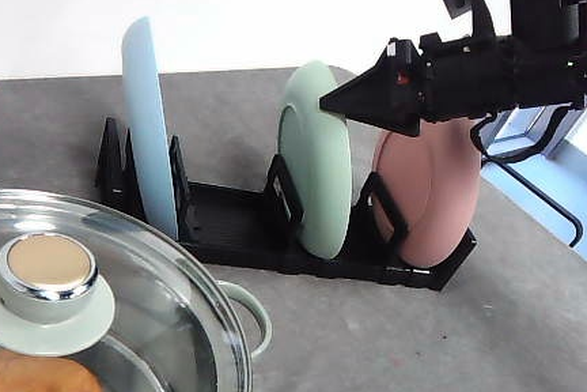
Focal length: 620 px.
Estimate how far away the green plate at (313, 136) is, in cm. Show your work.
True span ~ 19.1 cm
Edge pixels: (299, 68), (336, 255)
Apparent span = sqrt((336 - 299)**2 + (255 - 68)**2) = 191 px
Distance from the camera = focal length * true span / apparent span = 620 * 19.1 / 191 = 62.0 cm
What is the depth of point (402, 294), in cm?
71.5
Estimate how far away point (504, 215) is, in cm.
94.4
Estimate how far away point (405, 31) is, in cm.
123.2
